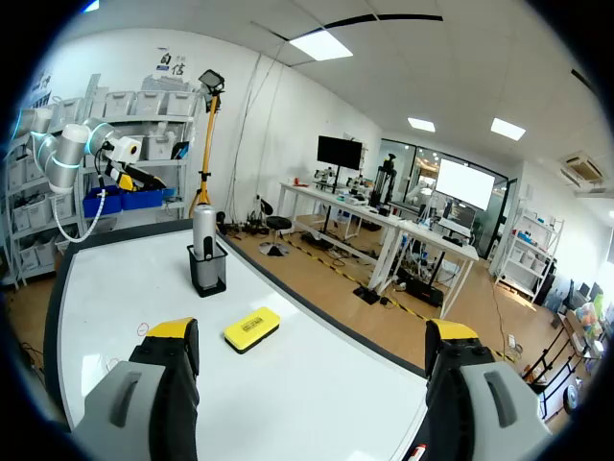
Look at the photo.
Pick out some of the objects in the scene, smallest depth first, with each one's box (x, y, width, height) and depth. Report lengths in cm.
yellow whiteboard eraser: [224, 307, 56, 46], 30.1 cm
black metal holder: [187, 244, 40, 54], 38.9 cm
white desk: [378, 221, 101, 97], 131.0 cm
white projection screen: [436, 158, 59, 52], 149.1 cm
white metal shelf: [84, 201, 101, 19], 163.8 cm
white desk: [277, 182, 123, 107], 166.5 cm
black stool: [259, 216, 33, 40], 207.8 cm
black monitor: [318, 135, 44, 35], 238.1 cm

